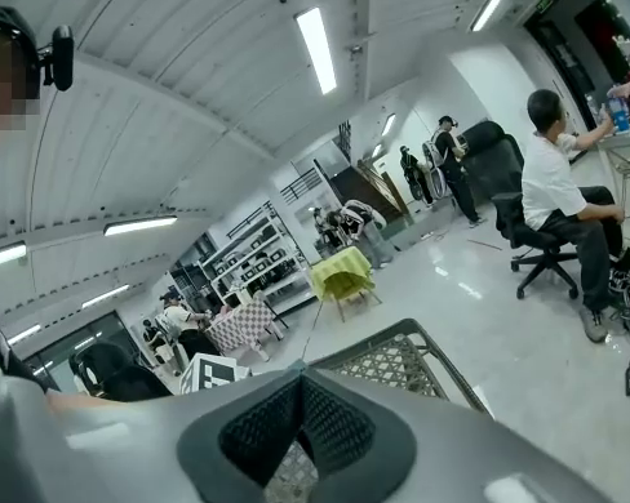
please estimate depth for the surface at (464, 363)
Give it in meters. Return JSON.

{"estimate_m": 0.876}

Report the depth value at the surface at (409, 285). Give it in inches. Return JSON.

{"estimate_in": 83.8}

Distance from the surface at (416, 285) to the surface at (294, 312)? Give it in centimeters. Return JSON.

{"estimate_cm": 232.1}

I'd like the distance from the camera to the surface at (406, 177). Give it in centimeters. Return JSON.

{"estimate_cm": 426.9}

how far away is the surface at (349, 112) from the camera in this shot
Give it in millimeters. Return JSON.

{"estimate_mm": 3207}

